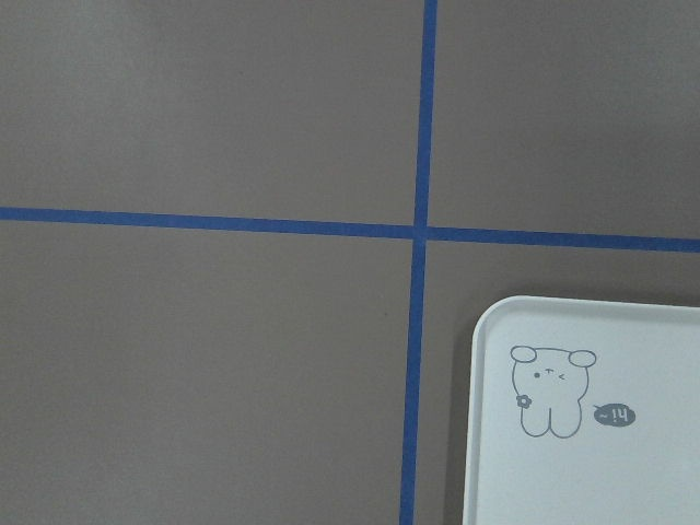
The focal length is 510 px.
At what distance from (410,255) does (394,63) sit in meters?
0.15

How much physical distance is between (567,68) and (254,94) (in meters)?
0.24

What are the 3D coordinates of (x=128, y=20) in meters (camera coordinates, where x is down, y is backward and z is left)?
(-0.196, -0.406, 0.178)

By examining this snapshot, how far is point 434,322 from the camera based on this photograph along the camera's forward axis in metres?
0.37

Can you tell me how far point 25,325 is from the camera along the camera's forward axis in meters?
0.39

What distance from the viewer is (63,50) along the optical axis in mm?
407

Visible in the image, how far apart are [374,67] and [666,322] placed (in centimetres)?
28.4

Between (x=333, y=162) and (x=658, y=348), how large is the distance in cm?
27.1

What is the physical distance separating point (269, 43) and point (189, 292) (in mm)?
203

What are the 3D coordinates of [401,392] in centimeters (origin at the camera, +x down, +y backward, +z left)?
(9.2, -36.9, -3.7)

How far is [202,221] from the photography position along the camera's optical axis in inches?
15.29

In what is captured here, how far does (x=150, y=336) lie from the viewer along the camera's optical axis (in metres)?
0.38

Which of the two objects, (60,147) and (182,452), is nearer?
(182,452)

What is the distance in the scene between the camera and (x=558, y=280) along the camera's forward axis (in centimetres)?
36.9

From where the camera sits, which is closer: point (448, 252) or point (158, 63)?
point (448, 252)

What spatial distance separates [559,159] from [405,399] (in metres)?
0.21

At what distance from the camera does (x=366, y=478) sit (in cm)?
36.5

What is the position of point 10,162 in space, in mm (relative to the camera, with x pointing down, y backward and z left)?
(-82, -401, 269)

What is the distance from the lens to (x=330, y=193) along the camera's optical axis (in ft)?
1.26

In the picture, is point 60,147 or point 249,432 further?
point 60,147

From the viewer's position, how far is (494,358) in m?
0.37
